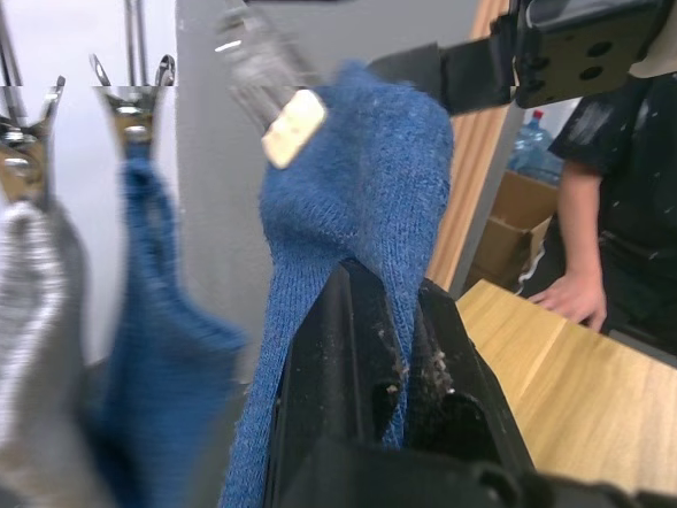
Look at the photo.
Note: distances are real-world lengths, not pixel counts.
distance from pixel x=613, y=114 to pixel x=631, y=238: 23 centimetres.
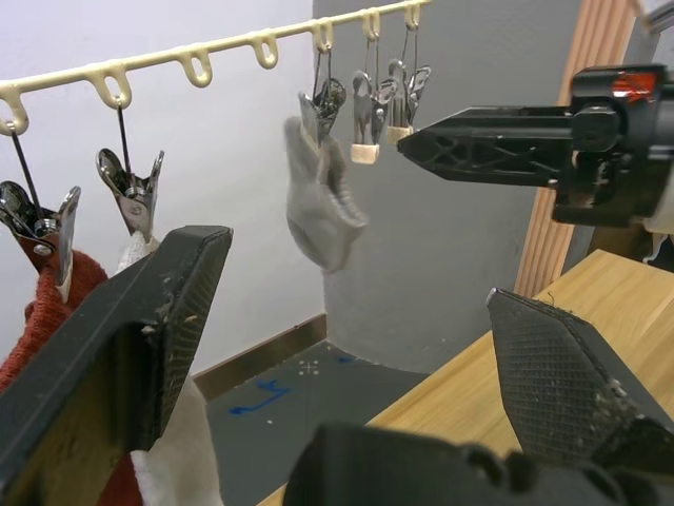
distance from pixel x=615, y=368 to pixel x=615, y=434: 1 centimetre.
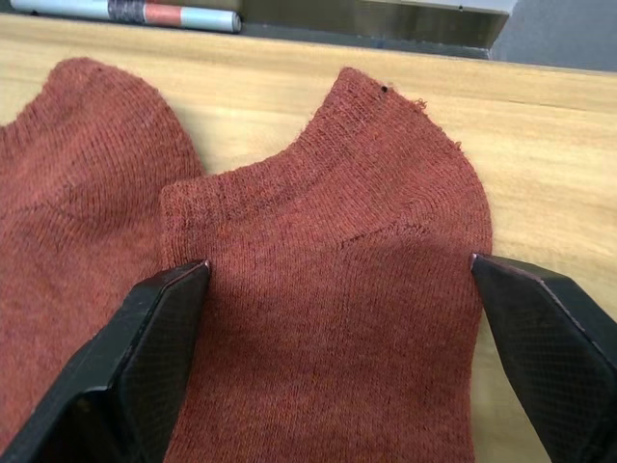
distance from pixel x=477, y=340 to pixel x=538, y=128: 7 centimetres.
